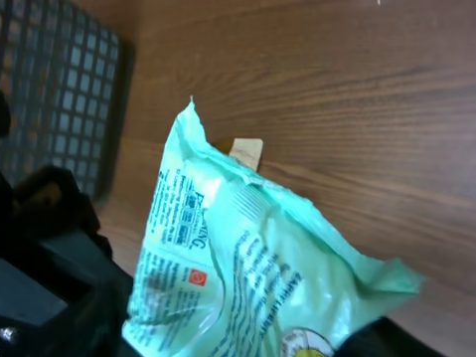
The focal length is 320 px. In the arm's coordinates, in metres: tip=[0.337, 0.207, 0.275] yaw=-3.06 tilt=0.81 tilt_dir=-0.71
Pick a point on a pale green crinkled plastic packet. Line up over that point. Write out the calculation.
Pale green crinkled plastic packet: pixel (258, 263)
Going straight down, the gripper lands at: (395, 239)
Error right in the image ≈ 0.018 m, ignoring height (the point only appears left of the landing spot because of the viewpoint)
Error up in the image ≈ 0.013 m, ignoring height (the point only appears below the landing spot because of the viewpoint)
Image right, in the arm's axes = (cos(yaw), sin(yaw)) = (cos(-3.06), sin(-3.06)) = (-0.997, -0.082)
Image up, in the arm's axes = (-sin(yaw), cos(yaw)) = (0.082, -0.997)
Move = error right × image right + error up × image up = 0.018 × (-0.997, -0.082) + 0.013 × (0.082, -0.997) = (-0.017, -0.014) m
Goal = tip + move = (0.337, 0.207) + (-0.017, -0.014) = (0.320, 0.193) m
Length of the move = √((-0.017)² + (-0.014)²) = 0.022 m
Lined up before moving (within 0.02 m)? 0.022 ≥ 0.02, so no
